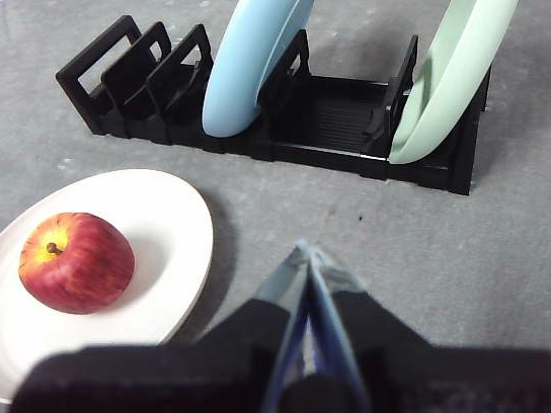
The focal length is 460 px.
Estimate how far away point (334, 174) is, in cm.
40.8
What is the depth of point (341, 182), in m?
0.400
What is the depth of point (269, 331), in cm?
8.3
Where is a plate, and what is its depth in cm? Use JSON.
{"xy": [156, 210], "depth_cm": 39.8}
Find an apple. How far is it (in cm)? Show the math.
Location: (77, 261)
Endpoints: (32, 233), (121, 293)
Size in pixels = √((121 - 32)² + (293 - 233)²) = 107 px
Actual size ≈ 7.5 cm
Distance from the camera = focal length × actual size / size in pixels = 460 × 7.5 / 107 = 32.2 cm
